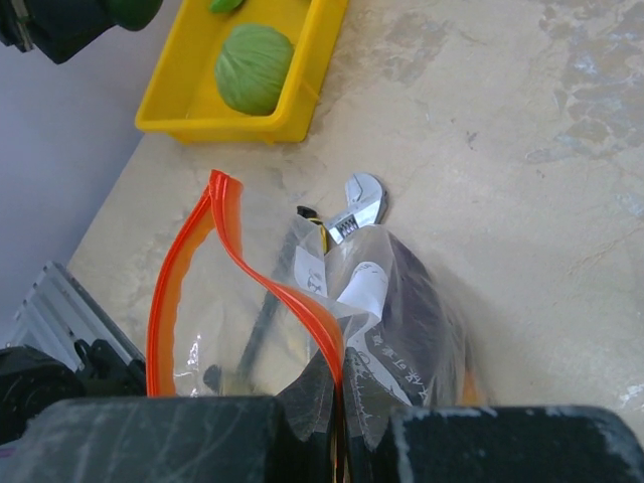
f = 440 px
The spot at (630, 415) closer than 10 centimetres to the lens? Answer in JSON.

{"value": false}

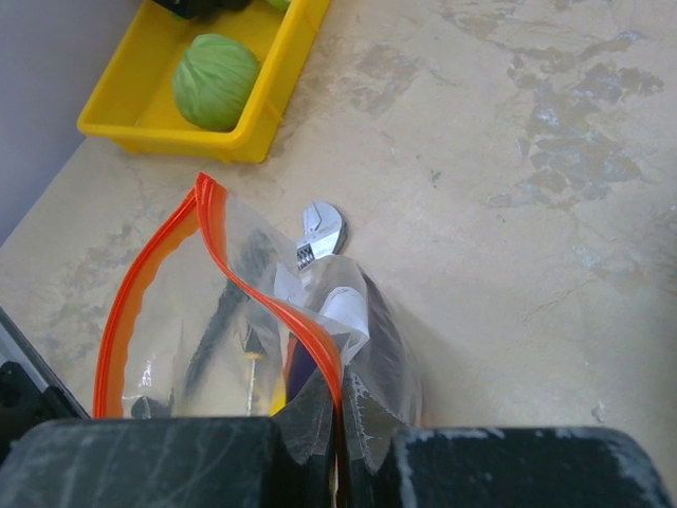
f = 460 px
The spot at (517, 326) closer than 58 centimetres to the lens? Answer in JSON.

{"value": true}

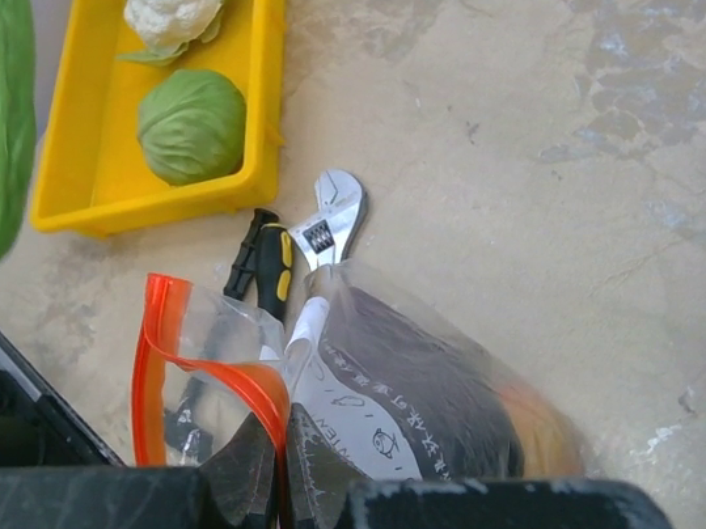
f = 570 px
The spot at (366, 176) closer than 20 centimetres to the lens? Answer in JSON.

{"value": false}

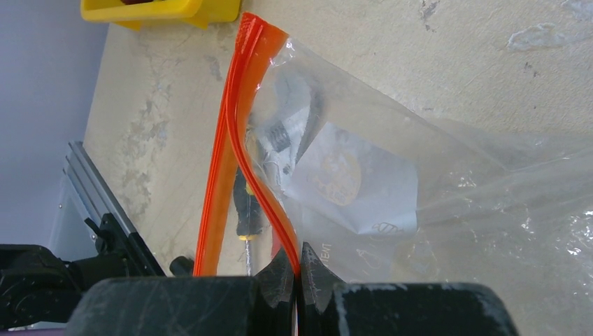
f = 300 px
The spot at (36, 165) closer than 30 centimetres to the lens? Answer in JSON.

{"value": false}

